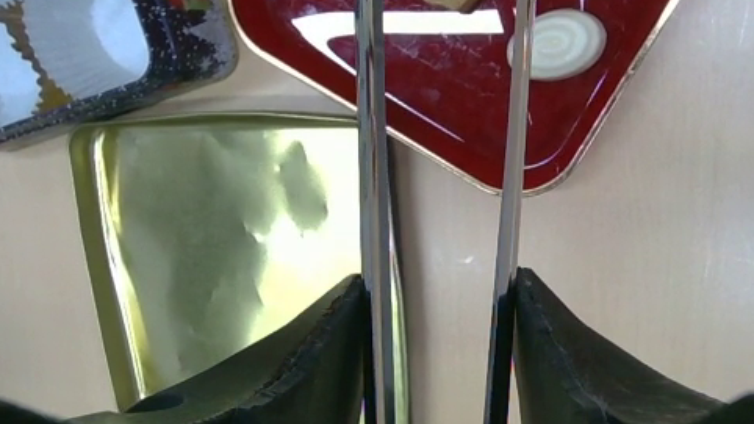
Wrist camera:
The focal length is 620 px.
(1) If the arm reached for the image centre instead of the cream swirl disc, which way would it be off from the cream swirl disc, right or left?
Solution: left
(2) If I poke the cream swirl disc on its left side, will it slide toward the centre of the photo?
Solution: no
